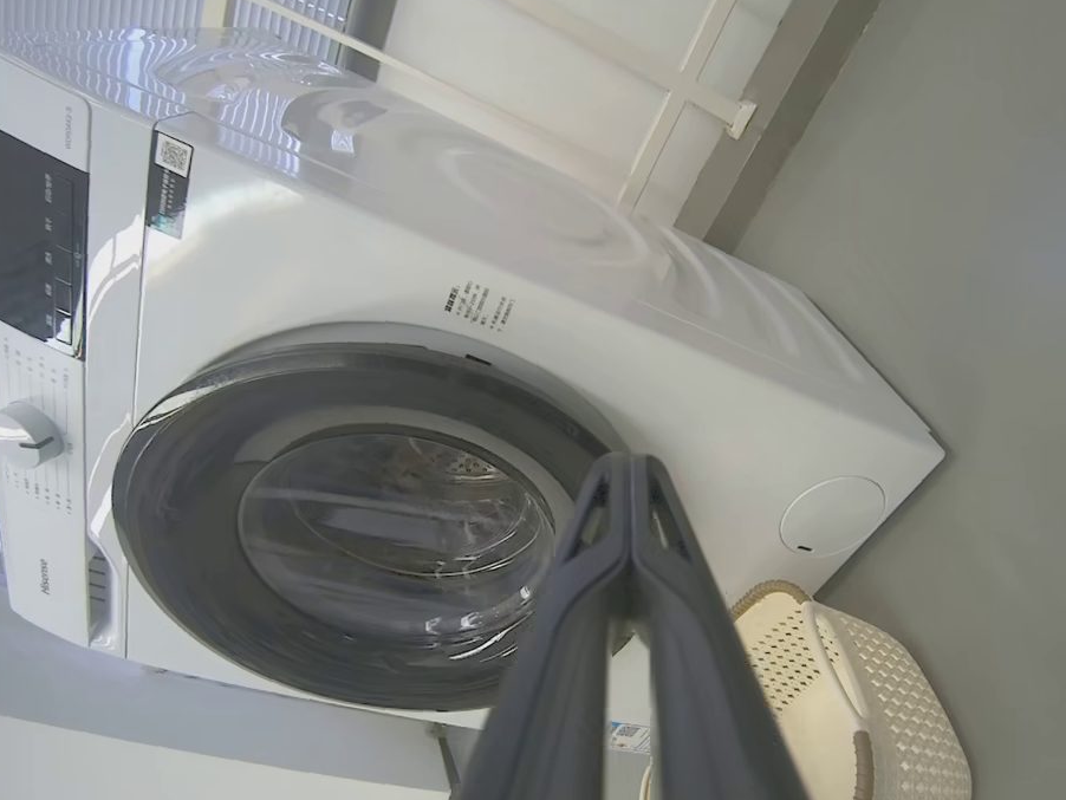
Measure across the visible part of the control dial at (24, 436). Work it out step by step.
Actual span ≈ 5.3 cm
Endpoints: (7, 406), (40, 464)
Apparent span = √((40 − 7)² + (464 − 406)²) = 67 px
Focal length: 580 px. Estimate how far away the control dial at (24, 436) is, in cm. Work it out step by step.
Depth = focal length × actual span ÷ apparent span = 580 × 5.3 ÷ 67 = 45.9 cm
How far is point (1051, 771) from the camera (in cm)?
37.9
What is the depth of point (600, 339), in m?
0.443
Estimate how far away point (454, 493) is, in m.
0.552
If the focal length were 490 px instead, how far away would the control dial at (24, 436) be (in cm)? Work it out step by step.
Depth = focal length × actual span ÷ apparent span = 490 × 5.3 ÷ 67 = 38.8 cm
